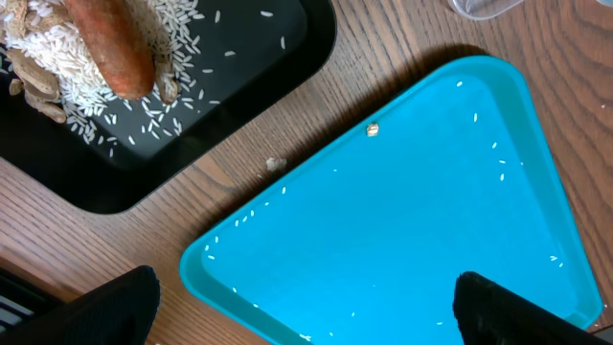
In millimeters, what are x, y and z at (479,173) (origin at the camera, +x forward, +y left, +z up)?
(255, -142, 0)

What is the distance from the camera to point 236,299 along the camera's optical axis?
297mm

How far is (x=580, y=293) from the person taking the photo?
35.4 cm

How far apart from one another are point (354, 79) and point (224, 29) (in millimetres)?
87

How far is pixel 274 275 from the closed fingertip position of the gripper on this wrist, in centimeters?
20.4

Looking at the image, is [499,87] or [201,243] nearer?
[499,87]

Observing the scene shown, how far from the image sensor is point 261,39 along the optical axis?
185mm

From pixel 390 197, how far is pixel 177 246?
0.183 meters

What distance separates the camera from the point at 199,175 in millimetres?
232

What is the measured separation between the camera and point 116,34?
15.0cm

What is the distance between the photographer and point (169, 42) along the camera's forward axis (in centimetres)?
17.9

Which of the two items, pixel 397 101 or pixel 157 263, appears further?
pixel 157 263

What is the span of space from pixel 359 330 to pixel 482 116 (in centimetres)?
25.9

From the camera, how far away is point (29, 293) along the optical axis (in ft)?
0.862

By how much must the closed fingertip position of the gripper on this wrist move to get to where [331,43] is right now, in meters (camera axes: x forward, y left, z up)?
(0.069, -0.014, 0.103)

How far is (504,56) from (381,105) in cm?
8.9

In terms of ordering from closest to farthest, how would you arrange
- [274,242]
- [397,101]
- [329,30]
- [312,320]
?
[329,30] → [397,101] → [274,242] → [312,320]

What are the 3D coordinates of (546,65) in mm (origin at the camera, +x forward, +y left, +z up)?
(217, -169, 76)

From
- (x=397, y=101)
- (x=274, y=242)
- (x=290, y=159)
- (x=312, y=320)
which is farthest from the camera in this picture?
(x=312, y=320)

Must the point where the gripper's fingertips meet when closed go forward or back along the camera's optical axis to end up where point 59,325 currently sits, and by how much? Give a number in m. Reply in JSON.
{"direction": "back", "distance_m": 0.036}

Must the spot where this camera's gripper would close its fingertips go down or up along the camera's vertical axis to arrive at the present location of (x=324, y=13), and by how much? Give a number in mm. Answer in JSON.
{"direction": "up", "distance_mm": 117}

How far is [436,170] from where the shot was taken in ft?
0.813

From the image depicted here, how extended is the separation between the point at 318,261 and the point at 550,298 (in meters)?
0.292

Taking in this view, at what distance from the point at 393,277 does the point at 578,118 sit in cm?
20.5

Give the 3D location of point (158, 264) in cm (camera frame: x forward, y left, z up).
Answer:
(27.1, 13.1, -8.0)

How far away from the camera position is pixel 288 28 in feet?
0.604

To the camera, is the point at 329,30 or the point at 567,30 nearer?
the point at 329,30
